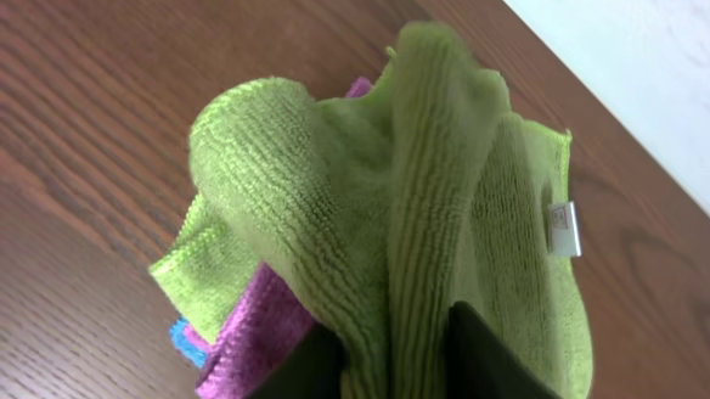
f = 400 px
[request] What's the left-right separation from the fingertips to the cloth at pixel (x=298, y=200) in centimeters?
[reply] left 2.0 centimetres
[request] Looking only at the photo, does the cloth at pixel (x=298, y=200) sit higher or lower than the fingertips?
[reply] higher
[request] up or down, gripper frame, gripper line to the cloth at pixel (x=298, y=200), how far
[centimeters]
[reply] up 2.9 centimetres
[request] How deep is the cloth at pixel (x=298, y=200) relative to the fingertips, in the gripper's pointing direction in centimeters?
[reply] about 0.8 centimetres
